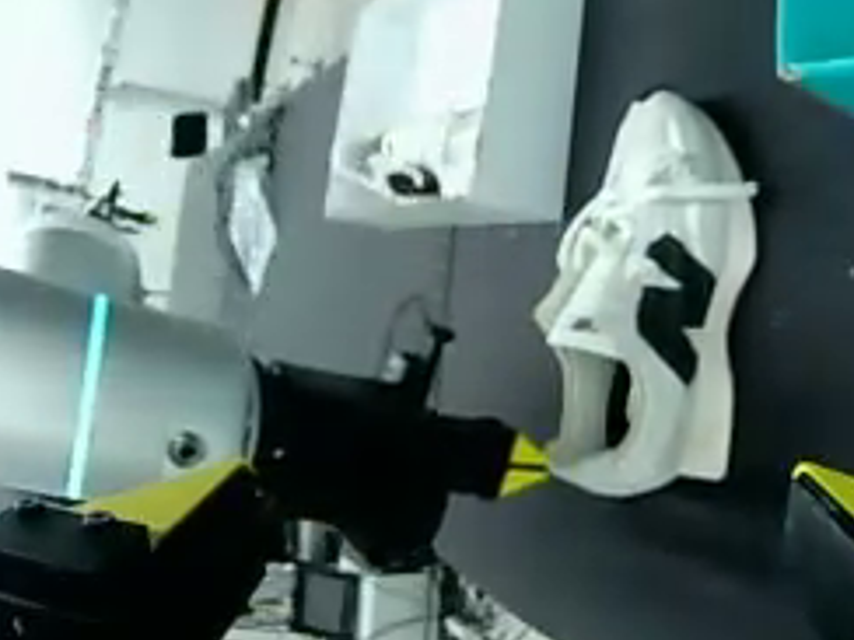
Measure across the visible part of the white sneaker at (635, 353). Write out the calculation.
True size ≈ 27.8 cm
Edges: (617, 496), (670, 94)
Size in the image = √((670 − 617)² + (496 − 94)²) = 405 px
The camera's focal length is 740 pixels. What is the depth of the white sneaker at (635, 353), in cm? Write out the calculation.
Distance from the camera = focal length × true size / size in the image = 740 × 27.8 / 405 = 50.8 cm
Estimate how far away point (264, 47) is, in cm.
495.3
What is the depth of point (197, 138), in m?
3.219
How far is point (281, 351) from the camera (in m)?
1.353
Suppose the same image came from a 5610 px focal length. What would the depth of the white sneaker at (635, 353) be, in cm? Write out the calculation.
Distance from the camera = focal length × true size / size in the image = 5610 × 27.8 / 405 = 385.1 cm
